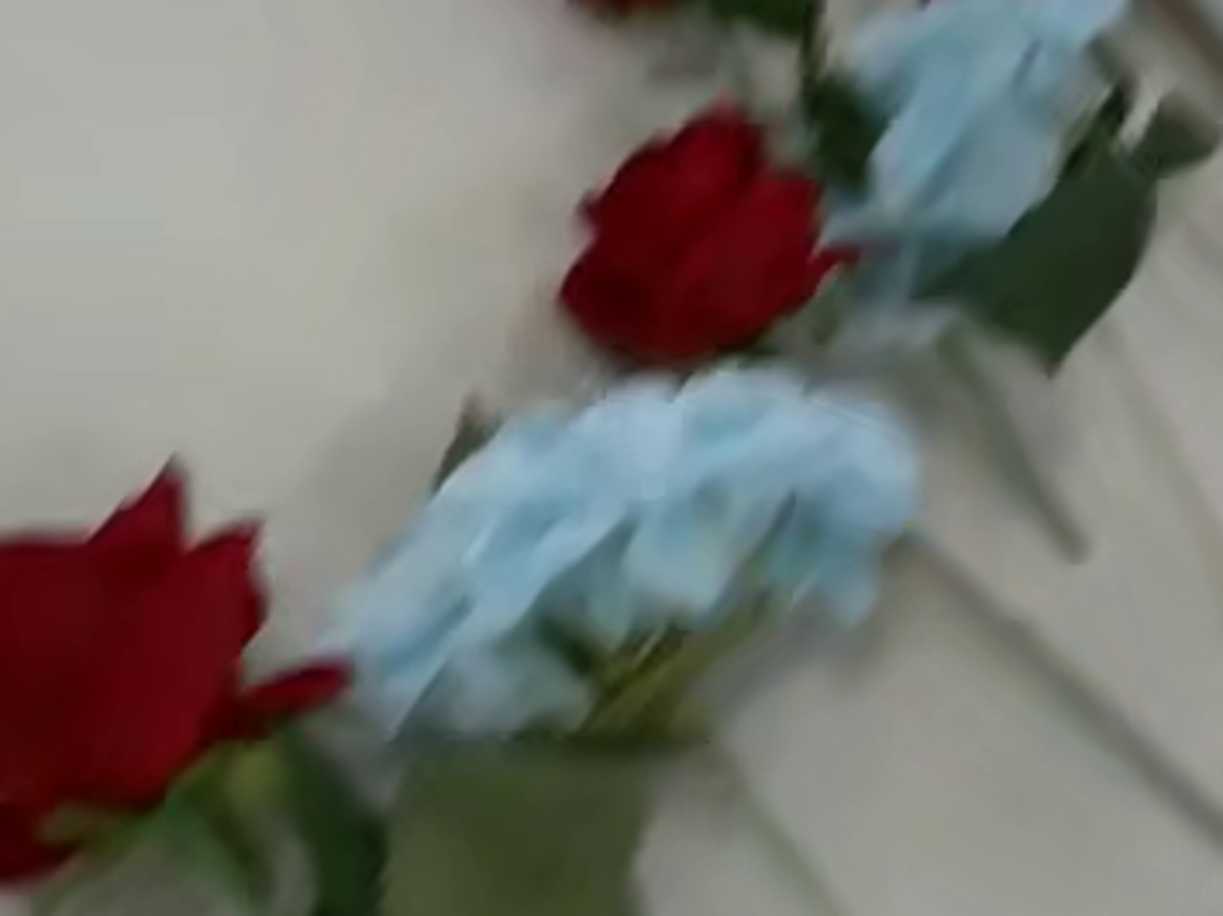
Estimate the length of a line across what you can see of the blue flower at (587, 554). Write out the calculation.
Actual size ≈ 15.6 cm
Opposite edges: (336, 649), (907, 434)
Size in the image = sqrt((907 - 336)^2 + (649 - 434)^2) = 610 px
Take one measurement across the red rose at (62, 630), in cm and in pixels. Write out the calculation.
Actual size ≈ 5.7 cm
Opposite edges: (6, 538), (161, 790)
Size in the image = sqrt((161 - 6)^2 + (790 - 538)^2) = 296 px
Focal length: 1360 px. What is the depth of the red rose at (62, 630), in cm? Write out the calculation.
Distance = focal length * actual size / size in the image = 1360 * 5.7 / 296 = 26.2 cm
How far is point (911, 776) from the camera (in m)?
0.418
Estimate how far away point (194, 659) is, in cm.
26.9
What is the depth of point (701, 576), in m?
0.320
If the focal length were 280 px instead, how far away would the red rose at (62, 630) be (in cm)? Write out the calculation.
Distance = focal length * actual size / size in the image = 280 * 5.7 / 296 = 5.4 cm
